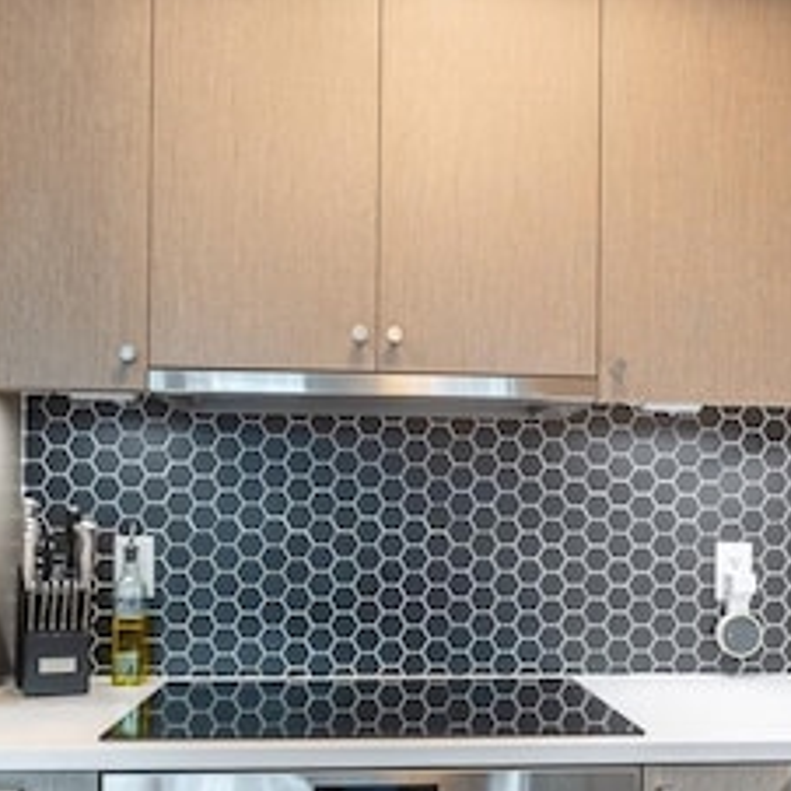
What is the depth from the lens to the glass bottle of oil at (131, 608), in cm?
197.8
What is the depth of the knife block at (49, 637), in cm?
184.2
